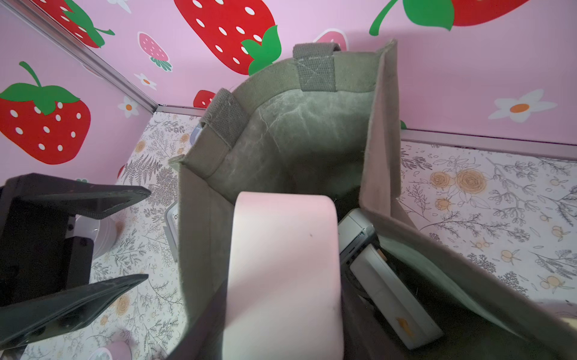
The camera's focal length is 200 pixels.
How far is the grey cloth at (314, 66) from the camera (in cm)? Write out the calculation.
True size ≈ 3.0 cm
Edges: (296, 66), (334, 67)
Size in pixels = √((334 − 296)² + (67 − 66)²) = 38 px
Distance from the camera = focal length × true size ÷ size in pixels = 200 × 3.0 ÷ 38 = 15.8 cm
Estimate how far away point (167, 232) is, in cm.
45.6
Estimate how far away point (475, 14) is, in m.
0.220
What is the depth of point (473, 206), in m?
0.313
